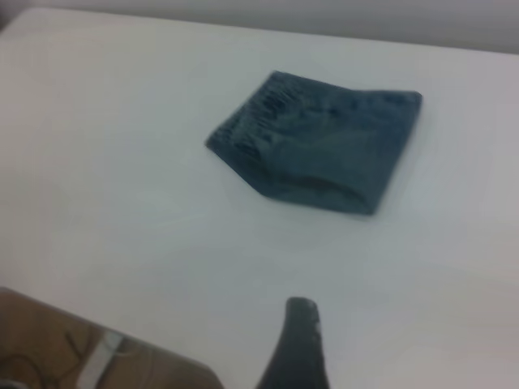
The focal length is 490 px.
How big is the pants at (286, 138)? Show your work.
True span ≈ 26.9 cm
Endpoints: (217, 128), (401, 155)
Apparent span = √((401 − 217)² + (155 − 128)²) = 186 px
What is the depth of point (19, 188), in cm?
80.0
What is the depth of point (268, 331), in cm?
56.3
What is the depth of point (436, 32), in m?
0.83
